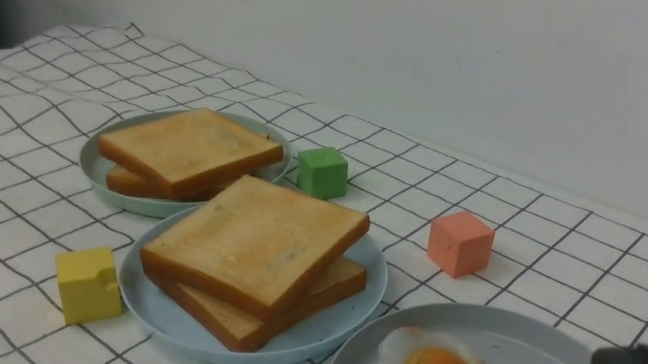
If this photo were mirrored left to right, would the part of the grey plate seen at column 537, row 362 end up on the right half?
no
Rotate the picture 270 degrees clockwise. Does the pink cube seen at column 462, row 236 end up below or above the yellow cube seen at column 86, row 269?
above
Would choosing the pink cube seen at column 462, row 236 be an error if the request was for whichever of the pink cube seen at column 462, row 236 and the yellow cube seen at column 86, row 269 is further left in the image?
yes
